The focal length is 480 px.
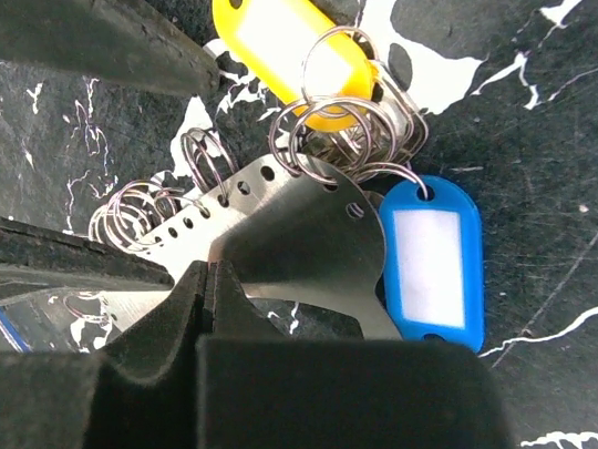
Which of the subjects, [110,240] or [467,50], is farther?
[110,240]

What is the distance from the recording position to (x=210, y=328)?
9.0 centimetres

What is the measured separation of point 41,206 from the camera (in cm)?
21.3

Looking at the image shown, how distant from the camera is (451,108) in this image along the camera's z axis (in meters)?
0.102

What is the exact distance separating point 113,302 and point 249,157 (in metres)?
0.115

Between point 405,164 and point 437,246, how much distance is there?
0.020m

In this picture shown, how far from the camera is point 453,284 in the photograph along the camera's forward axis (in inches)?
4.51

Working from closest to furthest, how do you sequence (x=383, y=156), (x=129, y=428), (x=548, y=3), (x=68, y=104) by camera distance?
1. (x=129, y=428)
2. (x=548, y=3)
3. (x=383, y=156)
4. (x=68, y=104)

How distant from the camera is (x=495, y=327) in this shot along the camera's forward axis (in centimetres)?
11.8

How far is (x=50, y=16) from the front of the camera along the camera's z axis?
0.100 metres

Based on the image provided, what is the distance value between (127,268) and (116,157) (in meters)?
0.077

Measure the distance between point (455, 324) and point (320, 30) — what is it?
0.074m

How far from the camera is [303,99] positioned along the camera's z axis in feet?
0.367

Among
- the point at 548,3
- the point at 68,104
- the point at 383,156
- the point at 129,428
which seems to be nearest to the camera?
the point at 129,428

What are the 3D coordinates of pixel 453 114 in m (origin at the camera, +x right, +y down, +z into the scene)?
(0.031, -0.022, 0.102)

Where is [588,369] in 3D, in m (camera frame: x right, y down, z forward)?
(0.061, 0.031, 0.111)

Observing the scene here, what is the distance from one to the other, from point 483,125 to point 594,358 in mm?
55

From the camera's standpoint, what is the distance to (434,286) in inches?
4.61

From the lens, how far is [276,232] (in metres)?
0.134

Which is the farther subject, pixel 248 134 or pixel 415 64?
pixel 248 134

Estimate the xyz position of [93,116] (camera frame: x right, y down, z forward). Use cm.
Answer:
(-7.4, -3.9, 16.4)

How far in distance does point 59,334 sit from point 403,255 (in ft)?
0.746

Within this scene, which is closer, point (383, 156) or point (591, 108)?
point (591, 108)
